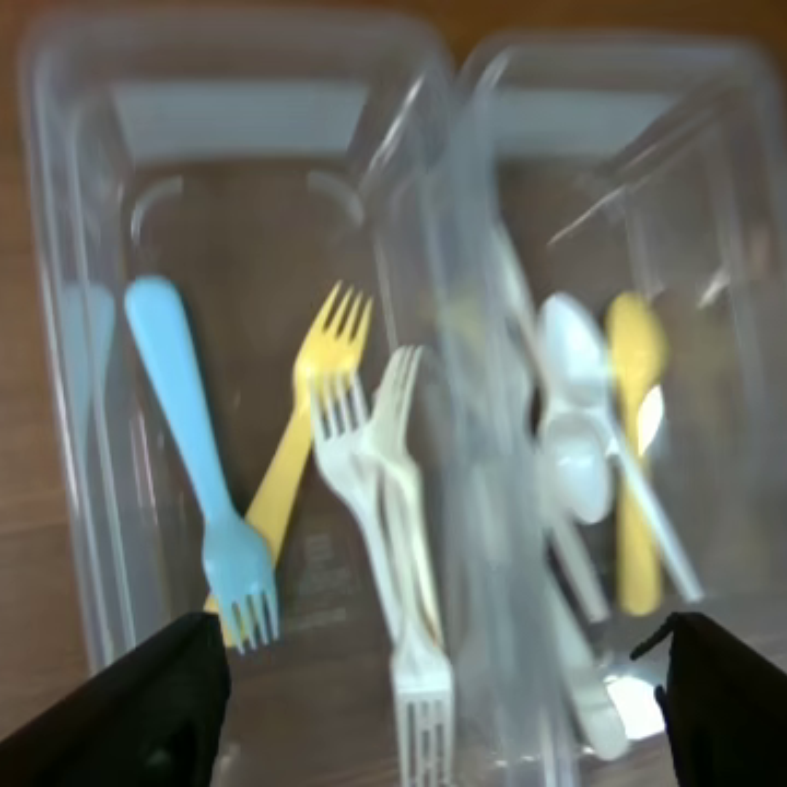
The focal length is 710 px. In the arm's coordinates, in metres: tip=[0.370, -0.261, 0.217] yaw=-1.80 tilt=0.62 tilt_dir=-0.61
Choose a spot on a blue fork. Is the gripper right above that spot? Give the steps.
Blue fork: at (239, 567)
Going straight down, the gripper lands at: (316, 527)
Gap right in the picture ~ -0.032 m
Gap up in the picture ~ -0.016 m
Picture right, in the arm's axes = (cos(yaw), sin(yaw)) = (cos(-1.80), sin(-1.80)) = (-0.227, -0.974)
Picture up, in the arm's axes = (-sin(yaw), cos(yaw)) = (0.974, -0.227)
Move = gap right * picture right + gap up * picture up = -0.032 * (-0.227, -0.974) + (-0.016) * (0.974, -0.227) = (-0.008, 0.035) m
Target = tip + move = (0.370, -0.261) + (-0.008, 0.035) = (0.362, -0.226) m
Distance to move = sqrt((-0.008)**2 + 0.035**2) = 0.036 m
Lined up (within 0.02 m)? 0.036 >= 0.02, so no
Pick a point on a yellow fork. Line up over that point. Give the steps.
Yellow fork: at (335, 339)
Going straight down, the gripper lands at: (316, 527)
Gap right in the picture ~ 0.006 m
Gap up in the picture ~ 0.085 m
Picture right, in the arm's axes = (cos(yaw), sin(yaw)) = (cos(-1.80), sin(-1.80)) = (-0.227, -0.974)
Picture up, in the arm's axes = (-sin(yaw), cos(yaw)) = (0.974, -0.227)
Move = gap right * picture right + gap up * picture up = 0.006 * (-0.227, -0.974) + 0.085 * (0.974, -0.227) = (0.081, -0.025) m
Target = tip + move = (0.370, -0.261) + (0.081, -0.025) = (0.451, -0.286) m
Distance to move = sqrt(0.081**2 + (-0.025)**2) = 0.085 m
Lined up before the move (within 0.02 m)? 0.085 >= 0.02, so no
